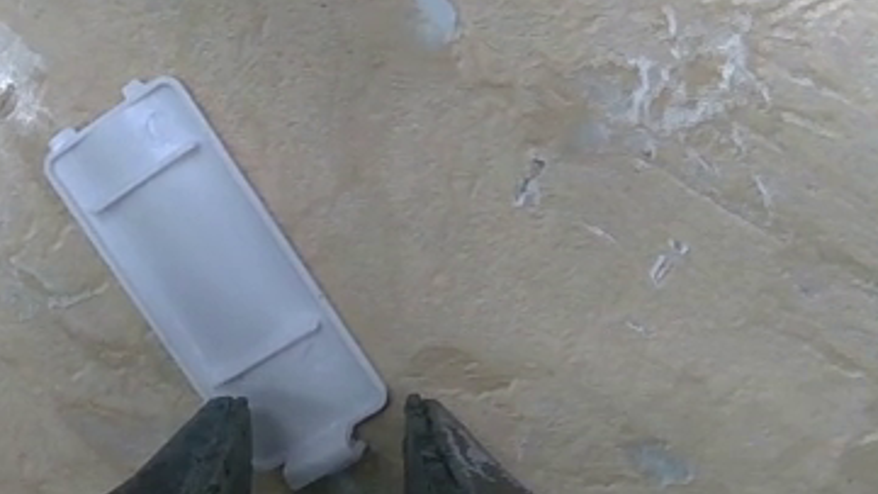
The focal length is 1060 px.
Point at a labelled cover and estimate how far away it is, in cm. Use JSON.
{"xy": [144, 176], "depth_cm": 14.9}
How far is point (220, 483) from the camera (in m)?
0.107
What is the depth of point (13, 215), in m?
0.154
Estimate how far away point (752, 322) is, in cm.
14.2
